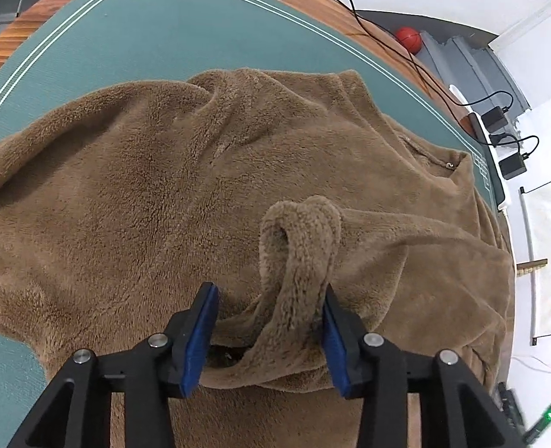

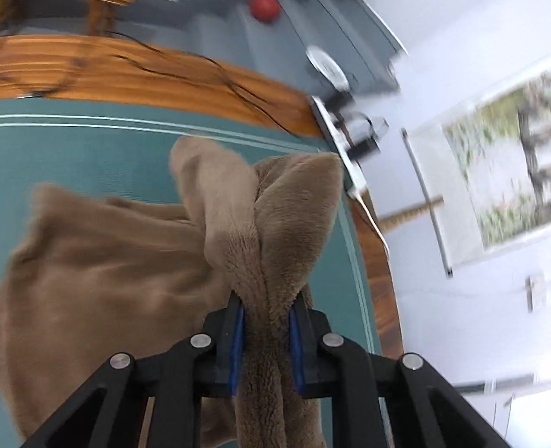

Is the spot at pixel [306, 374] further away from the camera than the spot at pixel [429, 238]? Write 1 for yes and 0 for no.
0
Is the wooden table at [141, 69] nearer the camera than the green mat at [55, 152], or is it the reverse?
the green mat
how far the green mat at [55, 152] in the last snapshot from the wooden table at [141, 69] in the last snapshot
21.3 cm
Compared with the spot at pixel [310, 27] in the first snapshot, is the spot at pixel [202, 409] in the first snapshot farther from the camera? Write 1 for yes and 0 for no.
0
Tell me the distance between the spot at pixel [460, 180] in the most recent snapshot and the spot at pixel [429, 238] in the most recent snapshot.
35.4 cm
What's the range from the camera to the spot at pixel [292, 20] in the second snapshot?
131.9 cm
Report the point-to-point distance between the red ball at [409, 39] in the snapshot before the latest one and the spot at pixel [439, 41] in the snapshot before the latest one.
33.4 cm
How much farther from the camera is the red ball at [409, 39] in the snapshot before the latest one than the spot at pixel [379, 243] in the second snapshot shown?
67.8 cm
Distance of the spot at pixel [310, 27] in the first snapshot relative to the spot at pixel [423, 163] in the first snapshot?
24.3 cm
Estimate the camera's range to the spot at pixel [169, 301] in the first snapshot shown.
13.6 cm
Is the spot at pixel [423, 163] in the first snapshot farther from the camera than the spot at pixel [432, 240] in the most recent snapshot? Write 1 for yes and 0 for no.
0
